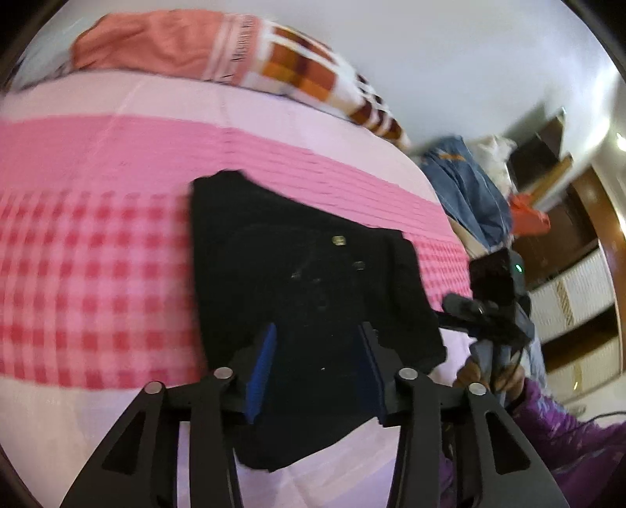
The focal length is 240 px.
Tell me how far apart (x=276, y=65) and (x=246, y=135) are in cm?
18.6

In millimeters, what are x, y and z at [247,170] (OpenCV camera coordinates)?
(-78, -109, 261)

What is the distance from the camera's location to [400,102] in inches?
25.35

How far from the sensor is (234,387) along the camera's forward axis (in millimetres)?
69

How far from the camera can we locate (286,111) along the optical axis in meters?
0.388

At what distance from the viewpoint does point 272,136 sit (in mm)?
323

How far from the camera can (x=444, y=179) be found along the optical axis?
792 mm

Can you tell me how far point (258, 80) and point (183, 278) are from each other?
387mm

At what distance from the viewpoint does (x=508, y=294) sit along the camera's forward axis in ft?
0.683

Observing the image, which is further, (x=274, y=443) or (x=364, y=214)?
(x=364, y=214)

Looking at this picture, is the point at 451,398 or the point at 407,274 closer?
the point at 451,398

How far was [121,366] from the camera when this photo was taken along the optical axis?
4.47 inches

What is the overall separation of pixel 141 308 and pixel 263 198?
0.460ft

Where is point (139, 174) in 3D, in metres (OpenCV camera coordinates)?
(-0.169, -0.087, 0.176)

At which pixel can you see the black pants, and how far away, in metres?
(305,250), 0.194 metres

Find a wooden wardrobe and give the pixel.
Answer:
(567, 297)

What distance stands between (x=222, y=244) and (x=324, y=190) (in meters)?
0.206

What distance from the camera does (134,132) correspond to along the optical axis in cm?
18.7

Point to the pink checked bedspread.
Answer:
[90, 258]

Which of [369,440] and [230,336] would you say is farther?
[369,440]

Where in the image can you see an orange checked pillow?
[243,51]
